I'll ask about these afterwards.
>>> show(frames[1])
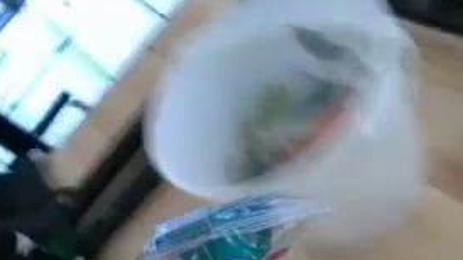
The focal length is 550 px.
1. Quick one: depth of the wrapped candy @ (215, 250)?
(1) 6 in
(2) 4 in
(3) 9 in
2
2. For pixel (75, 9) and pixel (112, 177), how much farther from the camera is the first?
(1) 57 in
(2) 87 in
2
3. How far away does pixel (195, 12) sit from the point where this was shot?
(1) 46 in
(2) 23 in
2
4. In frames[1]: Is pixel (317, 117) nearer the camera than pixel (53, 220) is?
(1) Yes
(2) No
1
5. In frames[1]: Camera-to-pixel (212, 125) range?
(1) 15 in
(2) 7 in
1
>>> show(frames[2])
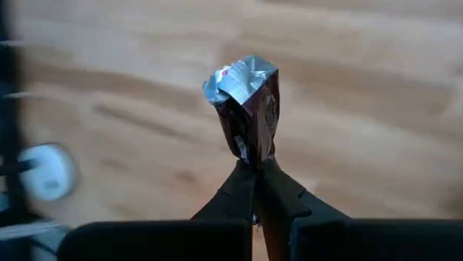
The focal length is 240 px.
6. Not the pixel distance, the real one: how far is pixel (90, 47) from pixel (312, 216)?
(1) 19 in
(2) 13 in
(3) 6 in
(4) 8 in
1
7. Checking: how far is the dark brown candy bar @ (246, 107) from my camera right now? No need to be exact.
3 in
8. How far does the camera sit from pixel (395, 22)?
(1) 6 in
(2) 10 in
2
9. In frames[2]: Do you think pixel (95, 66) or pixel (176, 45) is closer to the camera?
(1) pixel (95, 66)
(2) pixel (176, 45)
2
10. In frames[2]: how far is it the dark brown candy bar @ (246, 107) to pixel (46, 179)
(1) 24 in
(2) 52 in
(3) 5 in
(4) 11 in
1
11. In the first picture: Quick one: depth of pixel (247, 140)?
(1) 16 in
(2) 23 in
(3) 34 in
1
